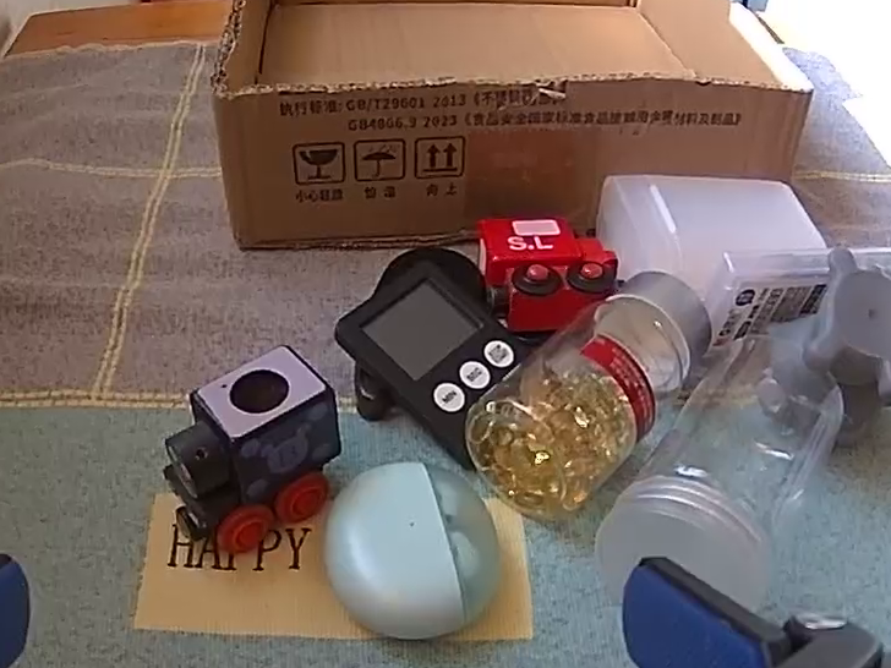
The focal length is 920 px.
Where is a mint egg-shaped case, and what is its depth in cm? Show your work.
Location: (413, 547)
Endpoints: (323, 551), (501, 551)
Size in pixels = 501 − 323 = 178 px
Physical size ≈ 5.3 cm
Depth = focal length × physical size / size in pixels = 920 × 5.3 / 178 = 27.4 cm
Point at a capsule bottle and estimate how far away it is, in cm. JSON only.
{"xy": [569, 399], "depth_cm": 27.5}
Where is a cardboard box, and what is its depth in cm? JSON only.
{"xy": [496, 140], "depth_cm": 35.6}
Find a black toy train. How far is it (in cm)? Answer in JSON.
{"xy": [257, 452], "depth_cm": 26.2}
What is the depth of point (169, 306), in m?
0.368
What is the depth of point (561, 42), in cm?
51.4
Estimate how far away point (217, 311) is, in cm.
36.4
